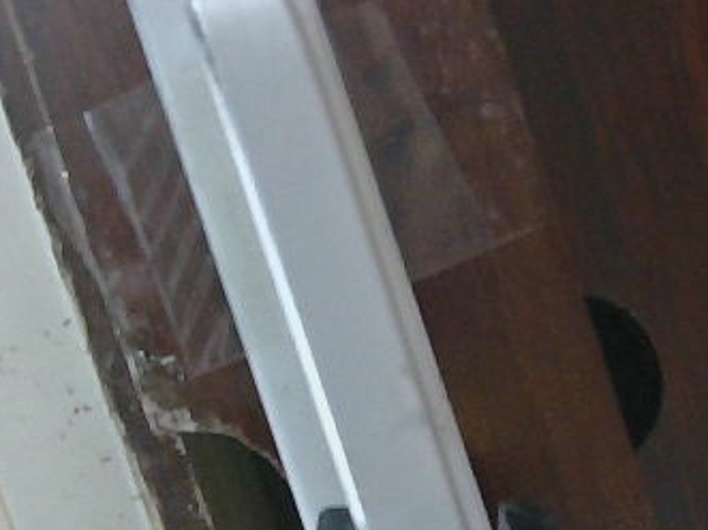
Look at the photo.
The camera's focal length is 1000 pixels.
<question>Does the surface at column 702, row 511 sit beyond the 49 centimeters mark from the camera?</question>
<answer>nope</answer>
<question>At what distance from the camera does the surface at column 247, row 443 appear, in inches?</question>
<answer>8 inches</answer>
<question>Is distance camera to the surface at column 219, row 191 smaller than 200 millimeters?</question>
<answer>yep</answer>
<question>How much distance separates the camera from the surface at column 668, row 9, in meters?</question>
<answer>0.21 meters</answer>
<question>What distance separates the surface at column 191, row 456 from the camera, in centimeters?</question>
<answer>20 centimeters</answer>
